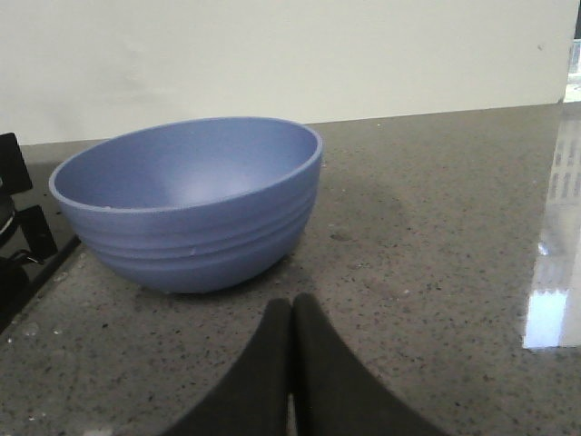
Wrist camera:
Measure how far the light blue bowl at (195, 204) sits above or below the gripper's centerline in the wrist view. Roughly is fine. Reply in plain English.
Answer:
A correction of 7 mm up.
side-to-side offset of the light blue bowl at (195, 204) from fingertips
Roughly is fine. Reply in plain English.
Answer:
For the light blue bowl at (195, 204): 41 mm left.
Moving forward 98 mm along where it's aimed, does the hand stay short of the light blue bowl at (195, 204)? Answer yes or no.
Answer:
No.
